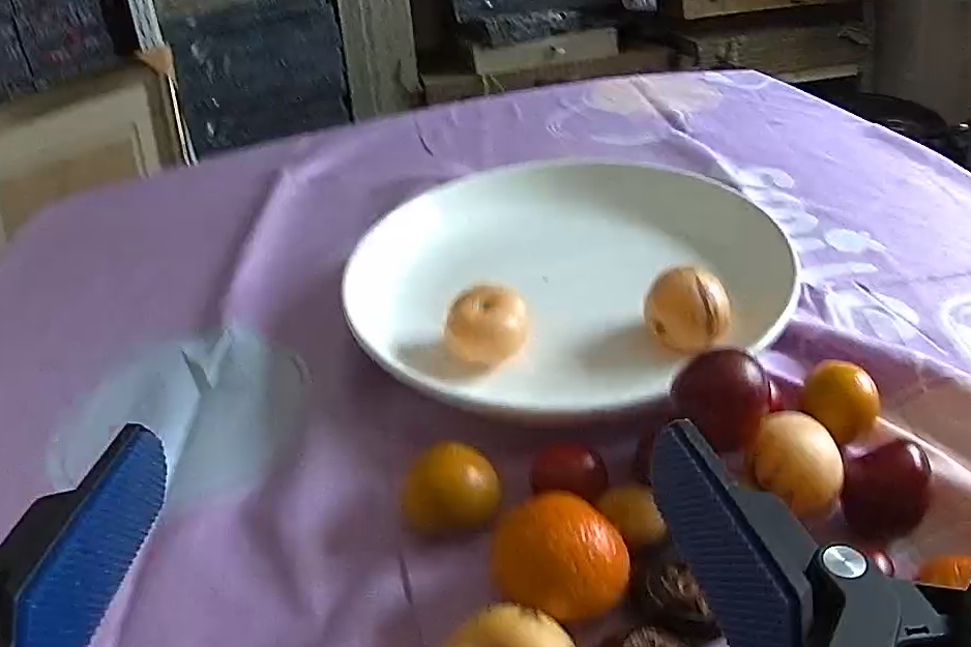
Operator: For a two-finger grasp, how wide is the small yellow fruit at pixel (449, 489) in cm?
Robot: 3.8 centimetres
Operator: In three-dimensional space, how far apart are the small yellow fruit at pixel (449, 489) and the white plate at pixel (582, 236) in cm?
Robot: 23.5 centimetres
